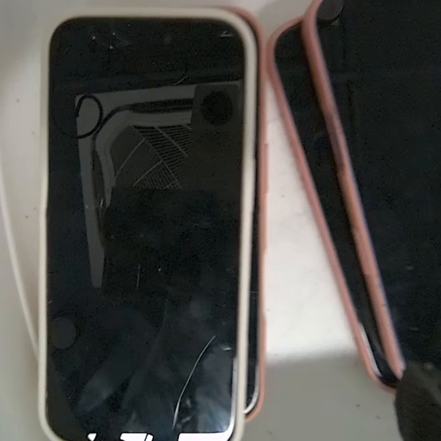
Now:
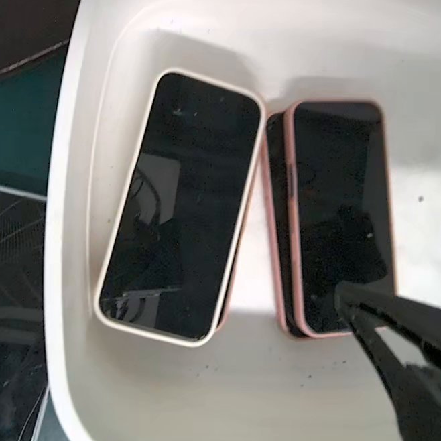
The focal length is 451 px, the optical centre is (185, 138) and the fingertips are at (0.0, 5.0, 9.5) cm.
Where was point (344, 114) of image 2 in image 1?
out of view
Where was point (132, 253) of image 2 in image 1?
[83, 334]
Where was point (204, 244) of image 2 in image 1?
[191, 297]
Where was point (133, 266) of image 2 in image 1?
[88, 354]
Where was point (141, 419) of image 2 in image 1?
out of view
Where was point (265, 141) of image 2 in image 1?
[267, 85]
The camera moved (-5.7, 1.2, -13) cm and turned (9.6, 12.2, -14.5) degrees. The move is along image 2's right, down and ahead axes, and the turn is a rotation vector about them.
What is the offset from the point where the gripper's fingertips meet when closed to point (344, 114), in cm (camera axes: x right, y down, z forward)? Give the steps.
In image 1: out of view, so can't triangulate
Estimated depth: about 31.8 cm
Right of the camera = (x - centre x) * depth / focal length = (344 - 185) * 31.8 / 451 = 11.2 cm
Down from the camera = (y - centre y) * depth / focal length = (114 - 138) * 31.8 / 451 = -1.7 cm
From the fingertips = (right, down, depth) - fingertips = (11.2, -1.7, 31.8) - (0.0, 5.0, 9.5) = (11.2, -6.7, 22.3) cm
Would closing now pinch that exact spot? no
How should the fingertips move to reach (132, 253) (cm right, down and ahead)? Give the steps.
In image 1: (83, 334)
Lens distortion: small
Without the rotation = (83, 334) rotated by (-9.6, -12.2, 14.5) degrees = (-107, 403)
Shift in x = -107 - 132 = -239 px
Pixels from centre = -107 - 185 = -292 px
Depth = (focal length * move right - pixels from centre * move ahead) / shift = (451 * (-5.7) - (-292) * (-13)) / (-239) = (-2570.7 - 3796) / (-239) = -6366.7 / (-239) = 26.6 cm
Right of the camera: about -3.1 cm
Down from the camera: about 6.4 cm
From the fingertips = (right, down, depth) - fingertips = (-3.1, 6.4, 26.6) - (0.0, 5.0, 9.5) = (-3.1, 1.4, 17.1) cm
Would closing now pinch that exact spot? no
